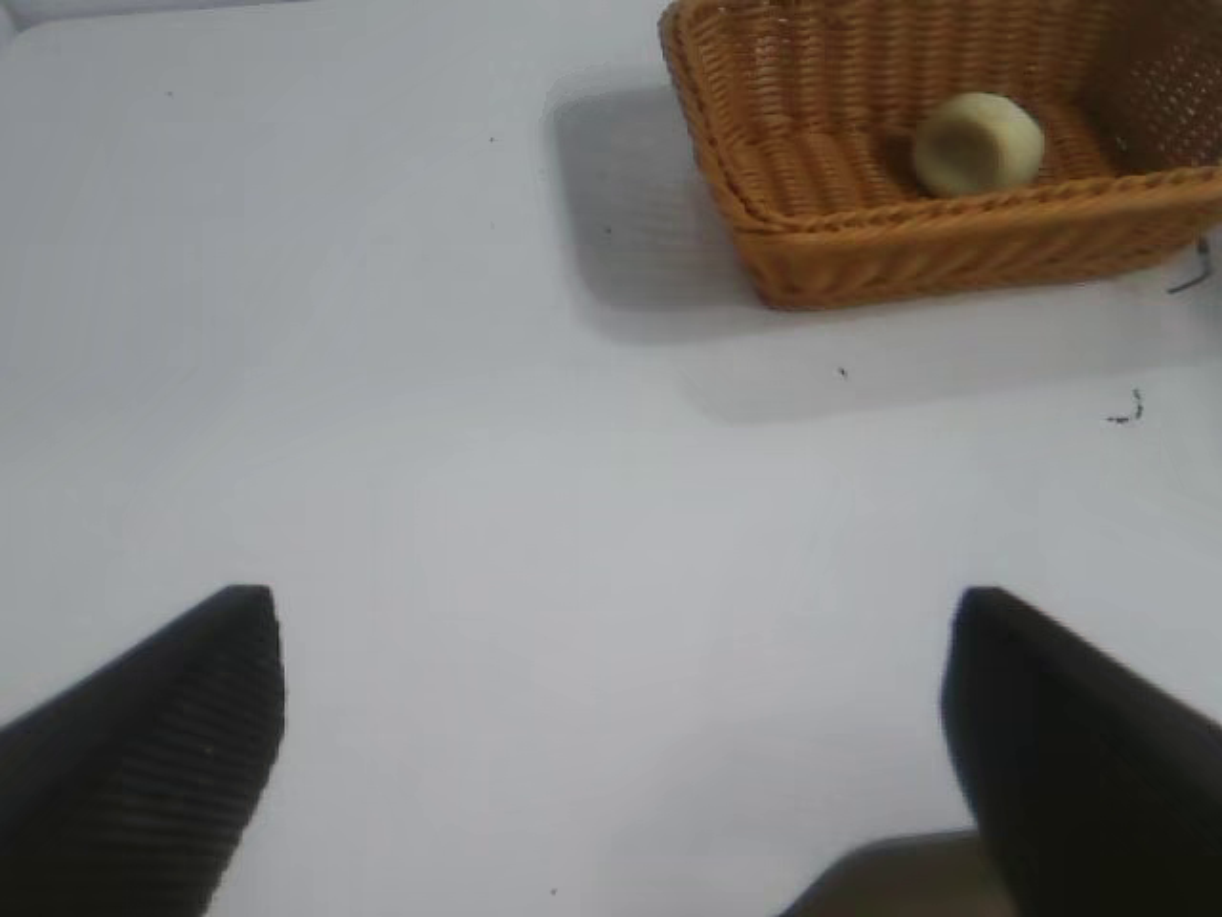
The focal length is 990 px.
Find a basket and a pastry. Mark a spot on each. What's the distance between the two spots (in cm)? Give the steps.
Basket: at (898, 249), depth ≈ 38.8 cm
Pastry: at (976, 142), depth ≈ 45.4 cm
Gap across the image ≈ 8.1 cm
Depth gap = 45.4 - 38.8 = 6.6 cm
Straight-line distance = √(gap across the image² + depth gap²) = √(8.1² + 6.6²) = 10.4 cm
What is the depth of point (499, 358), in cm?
43.3
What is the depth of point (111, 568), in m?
0.377
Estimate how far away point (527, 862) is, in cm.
31.1
